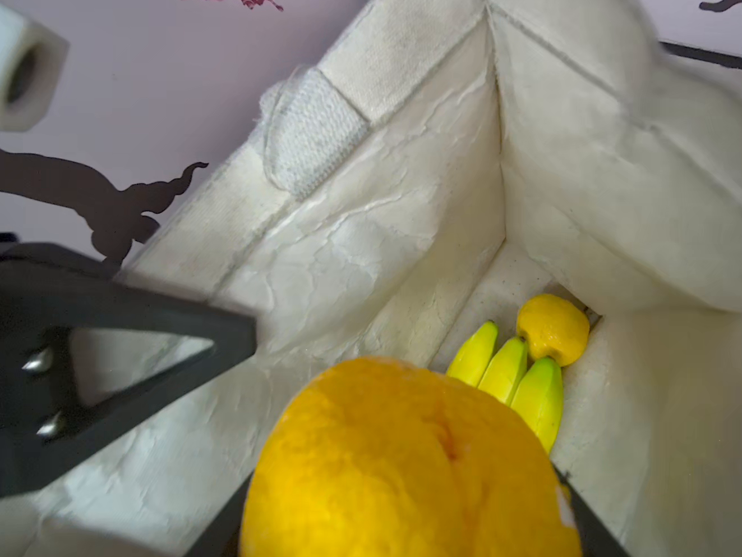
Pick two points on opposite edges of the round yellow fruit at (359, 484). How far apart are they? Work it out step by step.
True span ≈ 5.7 cm
Opposite edges: (250, 484), (558, 484)
Span in the image = 558 - 250 = 308 px
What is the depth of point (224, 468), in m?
0.172
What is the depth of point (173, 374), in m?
0.139
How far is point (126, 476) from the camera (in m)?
0.153
